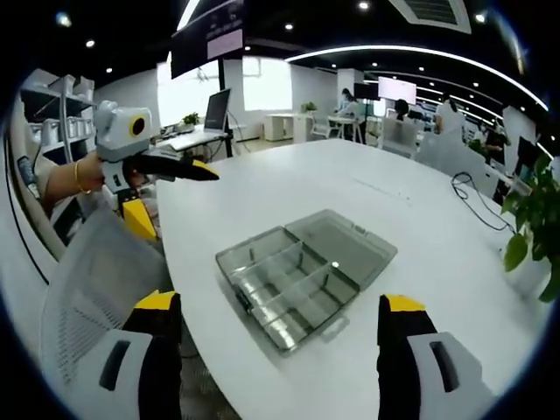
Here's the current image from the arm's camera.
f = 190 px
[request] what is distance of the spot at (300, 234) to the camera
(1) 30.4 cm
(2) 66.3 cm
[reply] 1
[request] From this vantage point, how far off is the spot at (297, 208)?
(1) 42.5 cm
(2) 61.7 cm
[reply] 1
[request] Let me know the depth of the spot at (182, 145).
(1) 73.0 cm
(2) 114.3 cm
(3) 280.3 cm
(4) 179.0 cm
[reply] 1
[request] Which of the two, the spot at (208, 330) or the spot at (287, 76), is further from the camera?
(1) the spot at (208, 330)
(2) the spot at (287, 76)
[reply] 2
